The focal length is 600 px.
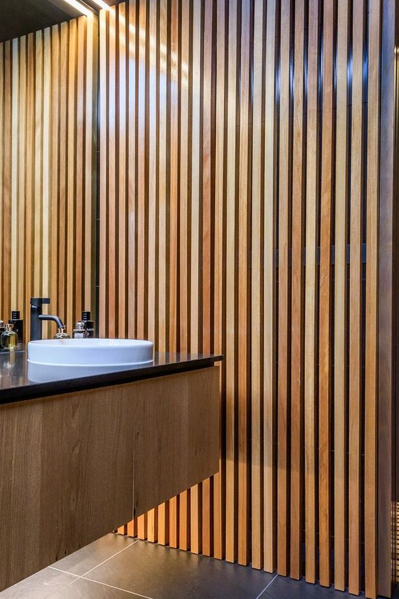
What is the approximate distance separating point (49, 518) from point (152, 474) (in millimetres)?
572

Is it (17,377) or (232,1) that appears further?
(232,1)

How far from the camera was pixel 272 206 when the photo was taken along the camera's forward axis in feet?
8.81

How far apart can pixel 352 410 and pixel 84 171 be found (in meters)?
1.69

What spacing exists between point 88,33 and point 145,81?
0.45 m

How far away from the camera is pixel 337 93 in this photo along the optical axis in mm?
2558

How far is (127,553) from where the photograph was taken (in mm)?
2833

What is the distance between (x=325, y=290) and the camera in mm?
2596

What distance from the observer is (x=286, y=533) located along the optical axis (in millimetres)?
2698

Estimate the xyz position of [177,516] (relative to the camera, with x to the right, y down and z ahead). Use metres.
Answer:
(-0.11, 1.02, 2.91)

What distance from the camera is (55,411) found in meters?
1.61

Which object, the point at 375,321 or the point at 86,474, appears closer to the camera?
the point at 86,474

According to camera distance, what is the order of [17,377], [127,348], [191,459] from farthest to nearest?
[191,459] > [127,348] > [17,377]

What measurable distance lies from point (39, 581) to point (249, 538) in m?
0.92

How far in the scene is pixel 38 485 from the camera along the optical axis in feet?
5.04

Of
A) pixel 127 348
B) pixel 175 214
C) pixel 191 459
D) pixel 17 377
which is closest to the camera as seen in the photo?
pixel 17 377

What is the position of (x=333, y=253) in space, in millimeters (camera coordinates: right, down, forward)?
(541, -195, 2590)

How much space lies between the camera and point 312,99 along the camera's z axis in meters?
2.60

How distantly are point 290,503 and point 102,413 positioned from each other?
1.22m

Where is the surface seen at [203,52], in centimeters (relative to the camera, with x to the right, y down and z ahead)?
(1, -116, 281)

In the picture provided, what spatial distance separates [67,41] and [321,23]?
4.17 ft

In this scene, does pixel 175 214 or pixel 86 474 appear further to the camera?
pixel 175 214

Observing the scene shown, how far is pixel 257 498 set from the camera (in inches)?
108
